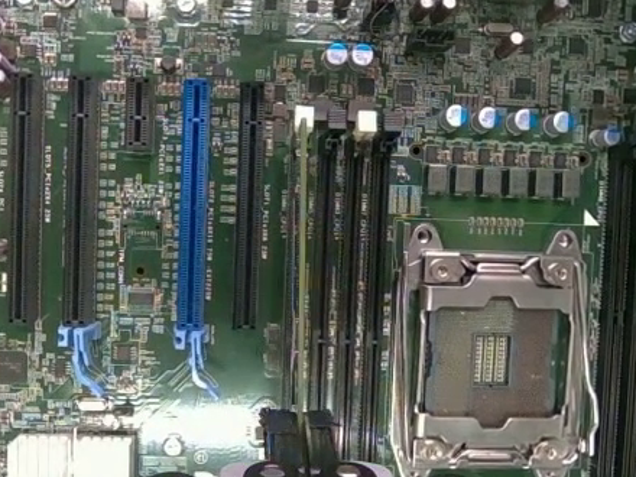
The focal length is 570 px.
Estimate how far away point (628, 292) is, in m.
0.224
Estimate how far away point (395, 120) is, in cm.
19.9
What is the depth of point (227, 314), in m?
0.217
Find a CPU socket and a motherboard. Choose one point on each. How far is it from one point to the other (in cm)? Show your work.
CPU socket: pixel (493, 386), depth: about 22.1 cm
Motherboard: pixel (207, 203), depth: about 21.4 cm
Offset in the image plane: about 13.1 cm
Depth offset = 22.1 - 21.4 = 0.7 cm
Distance = sqrt(offset in the image plane^2 + depth offset^2) = sqrt(13.1^2 + 0.7^2) = 13.1 cm
